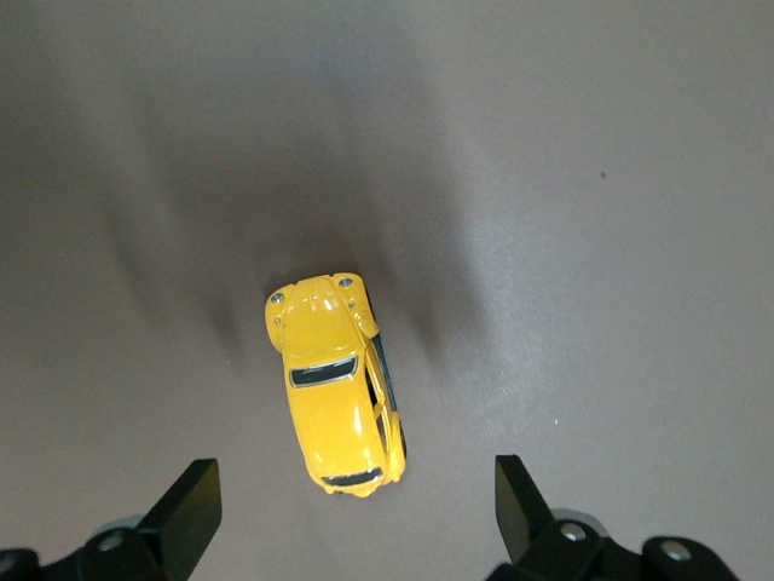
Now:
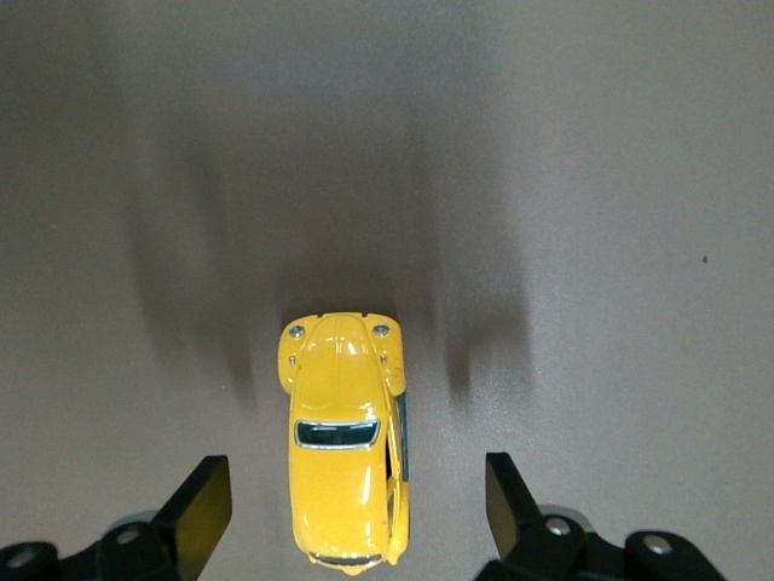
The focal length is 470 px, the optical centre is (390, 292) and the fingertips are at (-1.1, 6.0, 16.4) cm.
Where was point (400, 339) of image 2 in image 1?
[363, 287]
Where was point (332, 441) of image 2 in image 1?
[321, 378]
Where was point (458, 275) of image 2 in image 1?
[404, 230]
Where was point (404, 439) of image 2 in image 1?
[386, 375]
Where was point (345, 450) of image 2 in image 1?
[332, 383]
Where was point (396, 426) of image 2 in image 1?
[374, 360]
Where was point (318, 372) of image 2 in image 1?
[300, 327]
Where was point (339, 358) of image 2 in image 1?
[315, 313]
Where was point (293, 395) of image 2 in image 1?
[283, 350]
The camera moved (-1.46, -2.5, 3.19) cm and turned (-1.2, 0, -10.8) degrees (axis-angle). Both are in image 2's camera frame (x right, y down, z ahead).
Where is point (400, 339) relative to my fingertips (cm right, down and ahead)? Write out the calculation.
In image 1: (363, 287)
Lens distortion: small
Corrected for the turn = (363, 287) rotated by (1.2, 0, 10.8) degrees = (365, 272)
Disparity in y = 272 - 339 = -67 px
Pixels from centre = 272 - 292 = -20 px
Depth = (focal length * move down - pixels from centre * move ahead) / disparity = (470 * (-2.5) - (-20) * 3.19) / (-67) = (-1175 - (-63.8)) / (-67) = -1111.2 / (-67) = 16.6 cm
Right of the camera = (x - centre x) * depth / focal length = (400 - 390) * 16.6 / 470 = 0.4 cm
Down from the camera = (y - centre y) * depth / focal length = (339 - 292) * 16.6 / 470 = 1.7 cm
From the fingertips = (right, down, depth) - fingertips = (0.4, 1.7, 16.6) - (-1.1, 6.0, 16.4) = (1.5, -4.3, 0.2) cm
Would the fingertips close on that exact spot? no
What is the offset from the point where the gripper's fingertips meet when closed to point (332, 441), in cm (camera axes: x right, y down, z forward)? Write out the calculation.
In image 1: (321, 378)
Lens distortion: small
Corrected for the turn = (321, 378) rotated by (1.2, 0, 10.8) degrees = (307, 354)
Disparity in y = 354 - 441 = -87 px
Pixels from centre = 354 - 292 = 62 px
Depth = (focal length * move down - pixels from centre * move ahead) / disparity = (470 * (-2.5) - 62 * 3.19) / (-87) = (-1175 - 197.78) / (-87) = -1372.78 / (-87) = 15.8 cm
Right of the camera = (x - centre x) * depth / focal length = (332 - 390) * 15.8 / 470 = -1.9 cm
Down from the camera = (y - centre y) * depth / focal length = (441 - 292) * 15.8 / 470 = 5.0 cm
From the fingertips = (right, down, depth) - fingertips = (-1.9, 5.0, 15.8) - (-1.1, 6.0, 16.4) = (-0.8, -1.0, -0.6) cm
Would the fingertips close on that exact spot? yes
